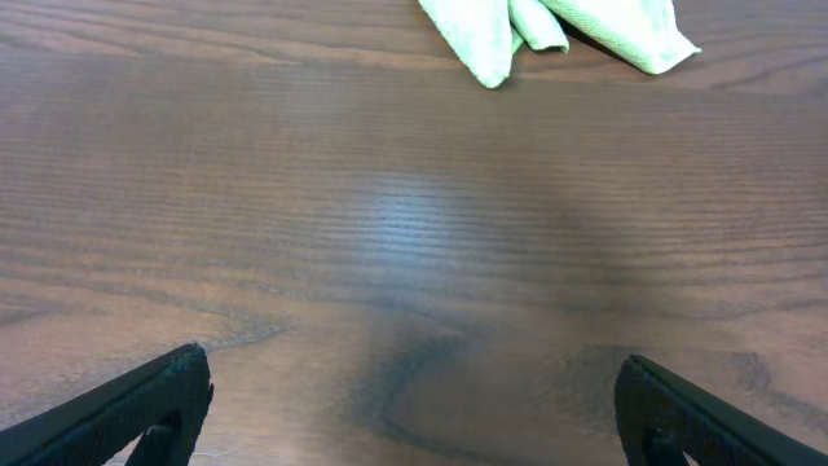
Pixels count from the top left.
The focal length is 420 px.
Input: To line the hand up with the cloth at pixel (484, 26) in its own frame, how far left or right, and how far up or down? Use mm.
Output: 45 mm to the right, 79 mm up
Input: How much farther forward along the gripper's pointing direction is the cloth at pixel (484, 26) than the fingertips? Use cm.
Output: 22.1 cm
